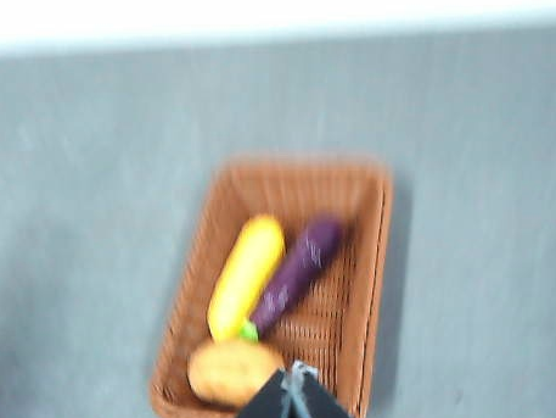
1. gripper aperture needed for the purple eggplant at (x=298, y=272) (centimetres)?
3.5 centimetres
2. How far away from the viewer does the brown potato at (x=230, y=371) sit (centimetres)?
47.3 centimetres
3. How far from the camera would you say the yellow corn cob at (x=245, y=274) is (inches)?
21.2 inches
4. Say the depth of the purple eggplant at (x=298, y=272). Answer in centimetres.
53.4 centimetres
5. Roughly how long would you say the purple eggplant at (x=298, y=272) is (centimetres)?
14.2 centimetres
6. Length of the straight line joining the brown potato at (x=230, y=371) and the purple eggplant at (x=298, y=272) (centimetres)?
12.0 centimetres
